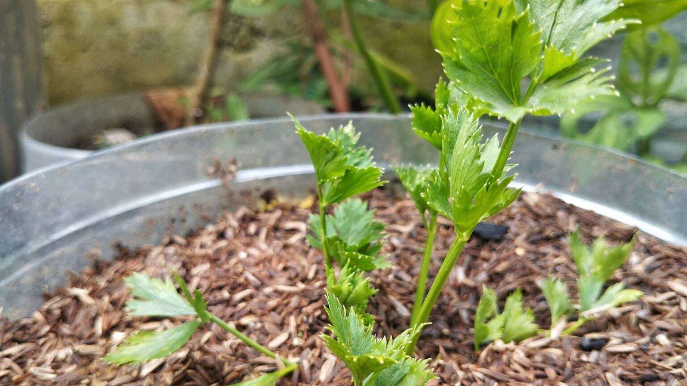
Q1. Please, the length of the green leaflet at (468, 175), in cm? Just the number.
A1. 3.5

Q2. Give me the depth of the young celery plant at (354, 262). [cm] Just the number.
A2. 23.9

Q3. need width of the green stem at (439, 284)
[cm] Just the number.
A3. 0.4

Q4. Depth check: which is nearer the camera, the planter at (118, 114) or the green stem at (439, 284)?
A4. green stem

